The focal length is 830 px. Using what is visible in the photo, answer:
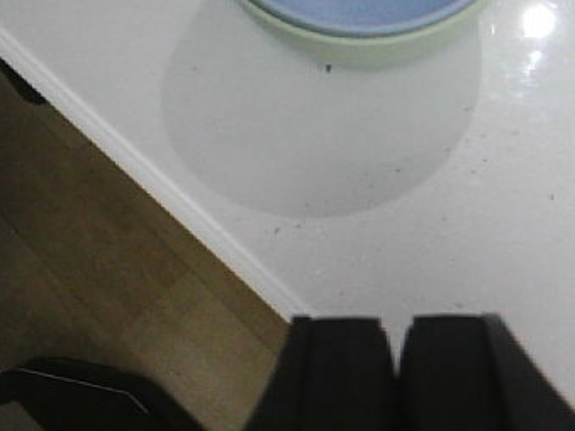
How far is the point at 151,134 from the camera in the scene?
0.367 metres

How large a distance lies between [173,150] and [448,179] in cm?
11.8

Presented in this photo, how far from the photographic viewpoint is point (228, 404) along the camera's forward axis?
1105mm

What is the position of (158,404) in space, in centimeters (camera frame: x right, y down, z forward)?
(-15.2, 22.6, 105.3)

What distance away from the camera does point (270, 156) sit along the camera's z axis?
1.164ft

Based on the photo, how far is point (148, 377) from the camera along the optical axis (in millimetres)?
1133

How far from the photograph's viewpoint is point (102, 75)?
0.380m

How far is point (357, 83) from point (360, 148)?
0.101 feet

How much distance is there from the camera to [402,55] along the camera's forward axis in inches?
13.07

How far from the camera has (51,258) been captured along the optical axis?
1221 millimetres

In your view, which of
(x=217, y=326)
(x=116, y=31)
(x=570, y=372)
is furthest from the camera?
(x=217, y=326)

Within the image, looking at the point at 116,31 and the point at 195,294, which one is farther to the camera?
the point at 195,294

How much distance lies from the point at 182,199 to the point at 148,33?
0.083 meters

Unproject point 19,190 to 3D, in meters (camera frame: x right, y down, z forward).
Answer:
(-0.381, -0.038, 1.263)

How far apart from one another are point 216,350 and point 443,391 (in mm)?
1053

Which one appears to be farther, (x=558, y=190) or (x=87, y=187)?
(x=87, y=187)

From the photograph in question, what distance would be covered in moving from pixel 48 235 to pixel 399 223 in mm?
974

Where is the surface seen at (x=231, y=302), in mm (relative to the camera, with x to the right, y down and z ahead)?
(-73, 116, 1146)

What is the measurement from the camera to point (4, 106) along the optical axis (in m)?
1.312

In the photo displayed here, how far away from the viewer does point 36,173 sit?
4.155 feet

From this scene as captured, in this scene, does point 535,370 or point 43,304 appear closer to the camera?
point 535,370

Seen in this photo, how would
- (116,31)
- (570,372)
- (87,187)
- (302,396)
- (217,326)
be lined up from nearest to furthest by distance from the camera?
(302,396) < (570,372) < (116,31) < (217,326) < (87,187)

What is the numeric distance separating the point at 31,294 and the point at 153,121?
2.958ft
